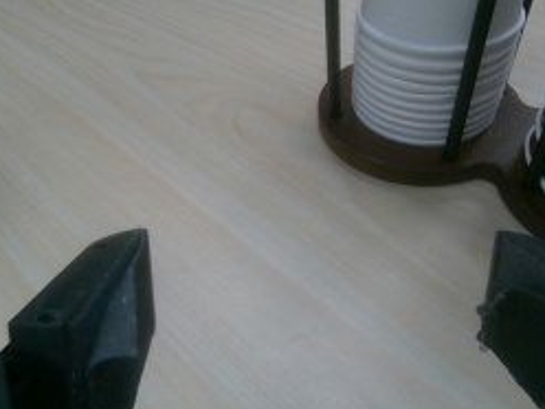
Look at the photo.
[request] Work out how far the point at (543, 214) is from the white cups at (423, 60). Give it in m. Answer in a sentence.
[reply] The real-world distance between the point at (543, 214) and the white cups at (423, 60) is approximately 0.084 metres.
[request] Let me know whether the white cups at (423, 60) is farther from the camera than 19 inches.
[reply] no
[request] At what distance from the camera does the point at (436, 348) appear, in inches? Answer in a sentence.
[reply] The camera is separated from the point at (436, 348) by 6.9 inches.
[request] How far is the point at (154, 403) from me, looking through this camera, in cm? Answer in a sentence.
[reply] The z-distance from the camera to the point at (154, 403) is 17.0 centimetres.
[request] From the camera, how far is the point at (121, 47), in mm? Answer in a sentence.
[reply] In camera coordinates, the point at (121, 47) has a depth of 358 millimetres.
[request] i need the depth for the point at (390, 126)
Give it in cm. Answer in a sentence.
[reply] The camera is separated from the point at (390, 126) by 23.8 centimetres.
